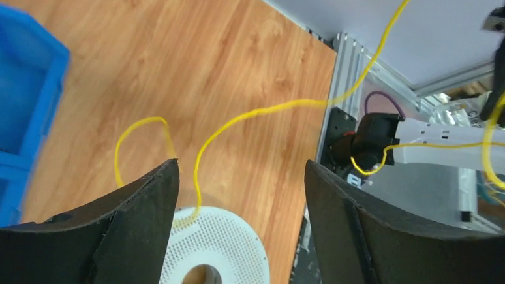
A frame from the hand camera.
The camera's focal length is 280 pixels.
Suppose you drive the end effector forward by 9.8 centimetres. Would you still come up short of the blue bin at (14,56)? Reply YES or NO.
YES.
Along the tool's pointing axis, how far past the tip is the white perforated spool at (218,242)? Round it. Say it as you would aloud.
Four centimetres.
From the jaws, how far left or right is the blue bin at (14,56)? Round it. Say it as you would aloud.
Left twenty-nine centimetres.
